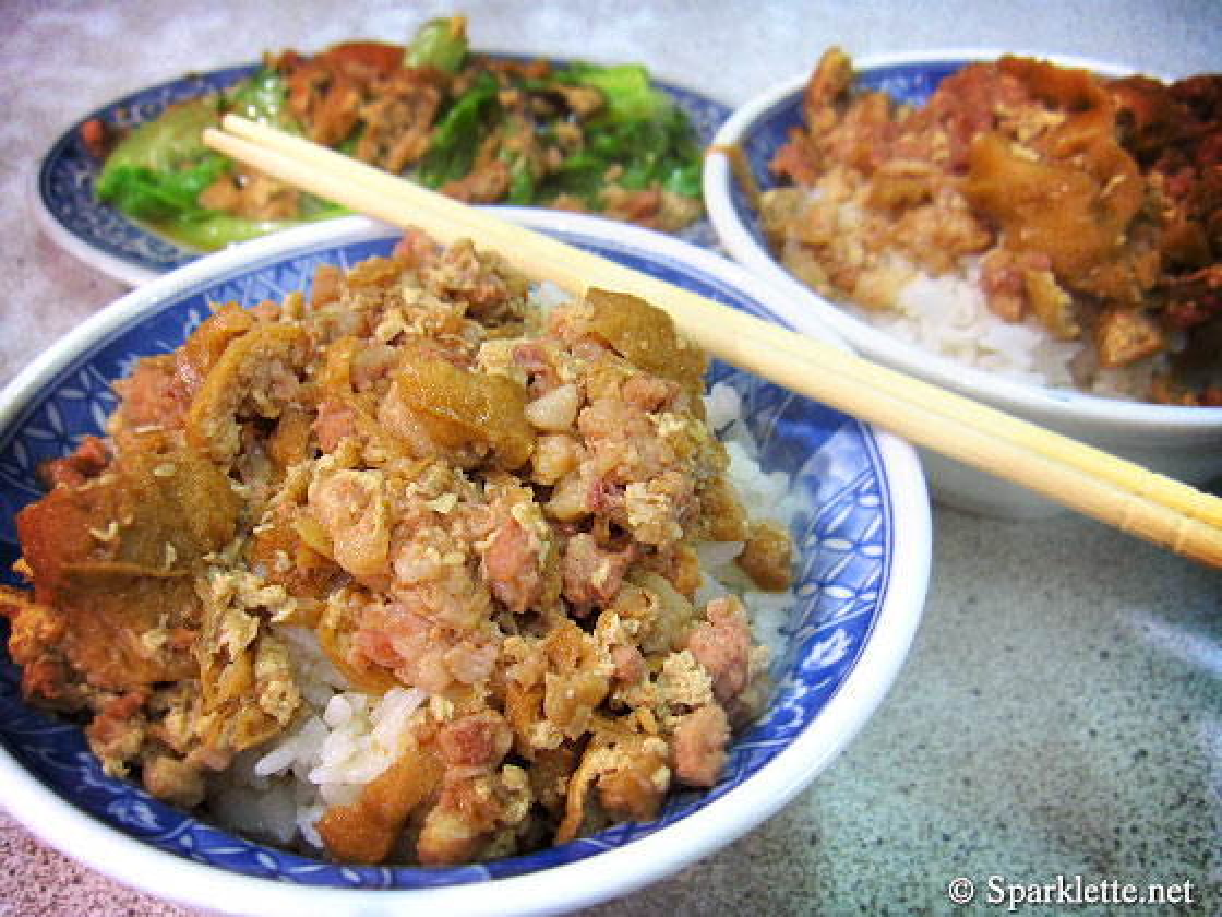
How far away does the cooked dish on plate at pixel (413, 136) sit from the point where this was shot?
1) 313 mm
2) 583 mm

1)

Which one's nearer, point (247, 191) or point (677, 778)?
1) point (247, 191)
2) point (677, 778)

2)

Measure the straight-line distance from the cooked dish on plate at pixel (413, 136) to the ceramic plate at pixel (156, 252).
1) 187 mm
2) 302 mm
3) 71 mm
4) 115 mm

3)

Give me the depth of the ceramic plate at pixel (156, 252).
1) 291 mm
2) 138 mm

1)

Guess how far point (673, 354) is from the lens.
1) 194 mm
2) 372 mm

1)

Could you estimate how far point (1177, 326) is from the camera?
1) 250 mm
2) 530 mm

1)

